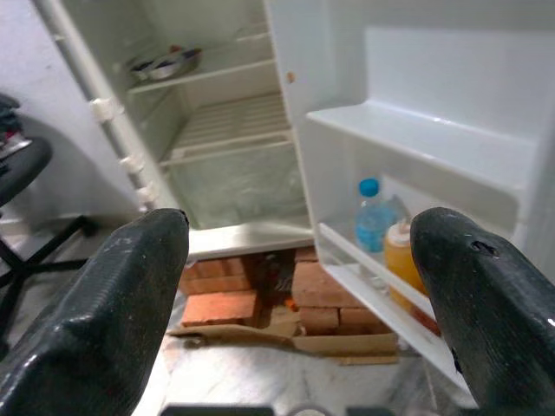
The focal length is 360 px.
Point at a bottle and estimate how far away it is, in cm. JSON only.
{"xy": [376, 214], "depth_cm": 54.1}
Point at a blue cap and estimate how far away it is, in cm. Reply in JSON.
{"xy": [368, 186], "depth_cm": 52.5}
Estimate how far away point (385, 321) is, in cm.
57.6
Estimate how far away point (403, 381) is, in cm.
78.1
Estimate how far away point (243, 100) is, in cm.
95.7
